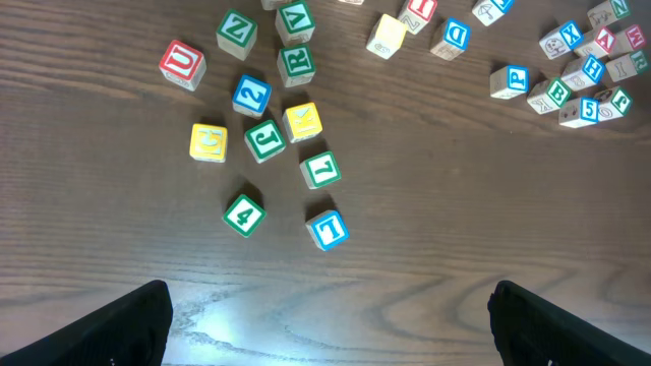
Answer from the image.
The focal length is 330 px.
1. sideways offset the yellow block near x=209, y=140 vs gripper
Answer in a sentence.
Relative to the jaws, the side-to-side position of the yellow block near x=209, y=140 is 10.9 centimetres left.
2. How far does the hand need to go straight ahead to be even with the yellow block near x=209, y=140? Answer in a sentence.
The along-axis distance from the fingertips to the yellow block near x=209, y=140 works out to 21.8 centimetres.
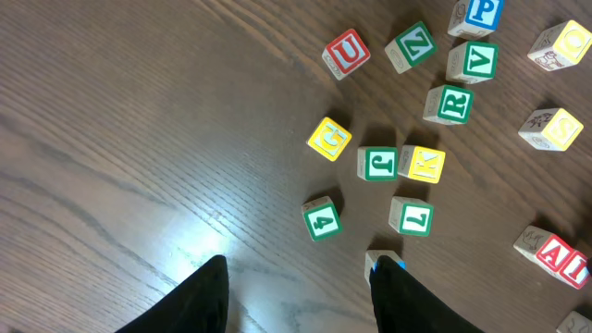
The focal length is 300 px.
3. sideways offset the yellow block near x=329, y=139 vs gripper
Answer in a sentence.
Relative to the jaws, the side-to-side position of the yellow block near x=329, y=139 is 2.8 centimetres right.
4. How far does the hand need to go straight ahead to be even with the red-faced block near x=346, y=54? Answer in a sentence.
The along-axis distance from the fingertips to the red-faced block near x=346, y=54 works out to 20.7 centimetres.
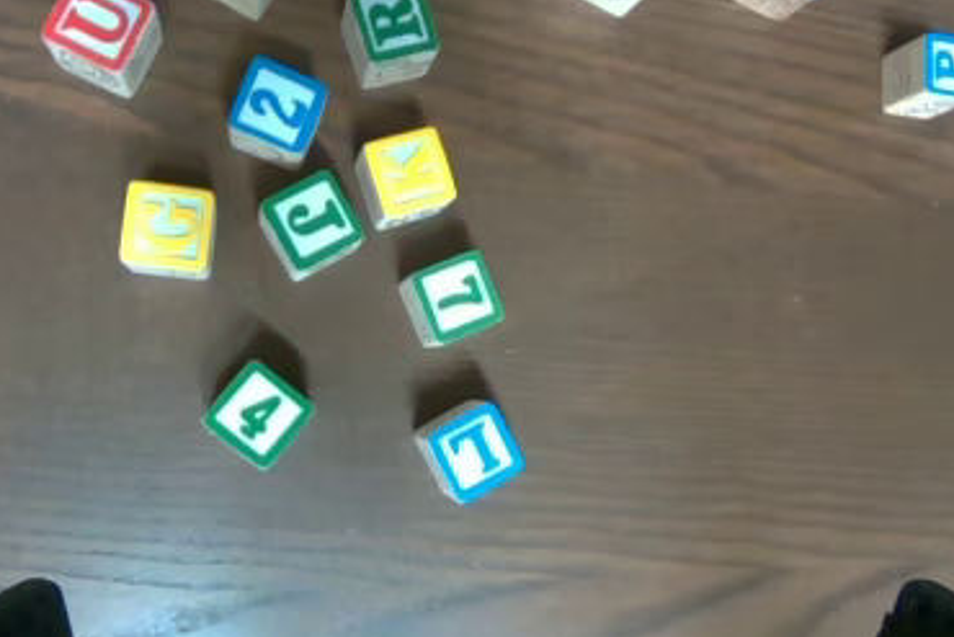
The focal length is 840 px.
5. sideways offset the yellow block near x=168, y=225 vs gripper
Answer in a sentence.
Relative to the jaws, the side-to-side position of the yellow block near x=168, y=225 is 10.9 centimetres left.
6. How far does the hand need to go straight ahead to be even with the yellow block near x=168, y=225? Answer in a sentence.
The along-axis distance from the fingertips to the yellow block near x=168, y=225 works out to 21.7 centimetres.
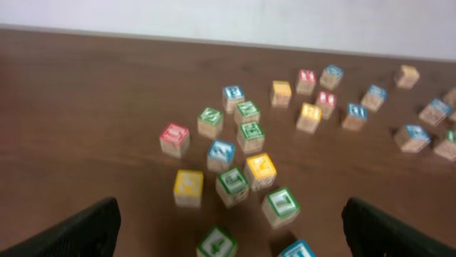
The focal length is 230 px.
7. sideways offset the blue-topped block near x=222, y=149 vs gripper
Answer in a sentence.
Relative to the jaws, the side-to-side position of the blue-topped block near x=222, y=149 is 0.9 centimetres left.
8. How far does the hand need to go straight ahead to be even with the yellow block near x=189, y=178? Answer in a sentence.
The along-axis distance from the fingertips to the yellow block near x=189, y=178 works out to 14.8 centimetres.
